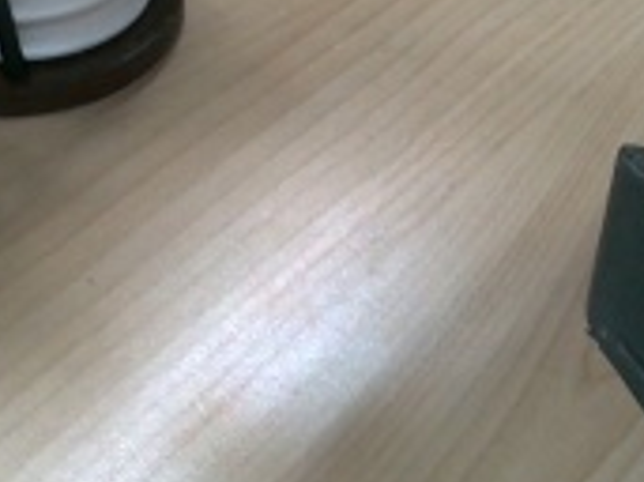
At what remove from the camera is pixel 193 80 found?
259 mm

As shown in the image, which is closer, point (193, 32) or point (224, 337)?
point (224, 337)

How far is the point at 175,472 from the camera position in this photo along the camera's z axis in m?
0.178

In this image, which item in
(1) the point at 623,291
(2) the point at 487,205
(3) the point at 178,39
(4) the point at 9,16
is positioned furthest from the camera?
(3) the point at 178,39

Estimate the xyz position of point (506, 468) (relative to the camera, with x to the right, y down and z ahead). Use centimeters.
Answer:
(3.9, 5.0, 19.0)

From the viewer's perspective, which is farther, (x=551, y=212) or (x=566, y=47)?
(x=566, y=47)

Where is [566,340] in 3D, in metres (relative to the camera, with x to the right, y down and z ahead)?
(0.059, 0.024, 0.213)

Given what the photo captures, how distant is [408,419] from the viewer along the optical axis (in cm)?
19.4

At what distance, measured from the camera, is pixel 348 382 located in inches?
7.77

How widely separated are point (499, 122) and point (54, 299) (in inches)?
5.69

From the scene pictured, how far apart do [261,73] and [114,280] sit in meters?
0.093

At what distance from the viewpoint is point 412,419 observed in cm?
19.4

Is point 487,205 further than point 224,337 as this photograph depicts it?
Yes

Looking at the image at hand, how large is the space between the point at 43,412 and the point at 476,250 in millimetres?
119

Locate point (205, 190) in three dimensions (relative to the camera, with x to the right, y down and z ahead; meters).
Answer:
(-0.034, -0.015, 0.230)

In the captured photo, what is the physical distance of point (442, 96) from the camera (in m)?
0.266

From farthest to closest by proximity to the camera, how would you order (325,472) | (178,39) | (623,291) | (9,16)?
(178,39) → (9,16) → (325,472) → (623,291)

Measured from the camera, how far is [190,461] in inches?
7.10

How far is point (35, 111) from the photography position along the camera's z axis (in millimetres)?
238

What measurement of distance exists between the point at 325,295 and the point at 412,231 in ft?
0.109

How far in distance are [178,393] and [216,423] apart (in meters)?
0.012

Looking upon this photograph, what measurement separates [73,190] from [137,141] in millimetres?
26

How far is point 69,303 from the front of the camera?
201mm
